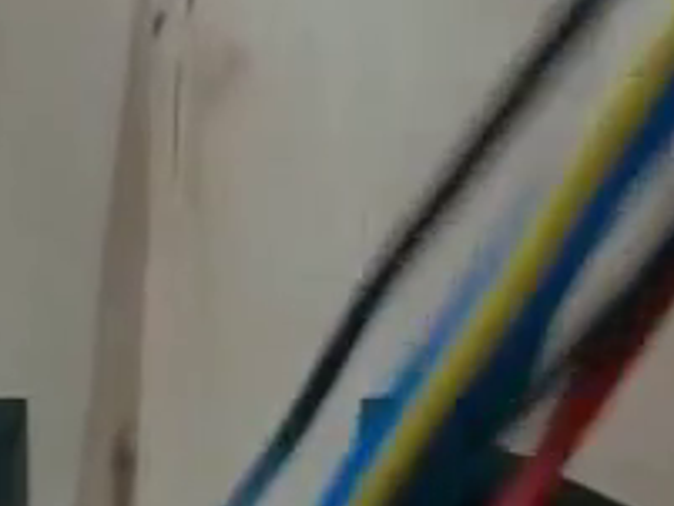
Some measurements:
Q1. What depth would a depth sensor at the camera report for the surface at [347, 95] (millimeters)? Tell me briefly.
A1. 222 mm.

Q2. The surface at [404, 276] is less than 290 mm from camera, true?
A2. Yes.

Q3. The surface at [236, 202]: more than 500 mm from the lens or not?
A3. No.

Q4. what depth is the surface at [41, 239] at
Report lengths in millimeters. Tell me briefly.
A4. It's roughly 207 mm from the lens.

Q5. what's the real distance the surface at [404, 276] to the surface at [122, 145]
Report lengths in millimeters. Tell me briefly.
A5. 66 mm or so.

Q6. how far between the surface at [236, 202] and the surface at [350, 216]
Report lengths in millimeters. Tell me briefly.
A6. Straight line: 22 mm.

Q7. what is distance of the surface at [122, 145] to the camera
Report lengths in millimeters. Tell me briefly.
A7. That's 221 mm.

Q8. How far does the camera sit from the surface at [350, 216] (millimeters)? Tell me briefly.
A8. Estimated at 203 mm.

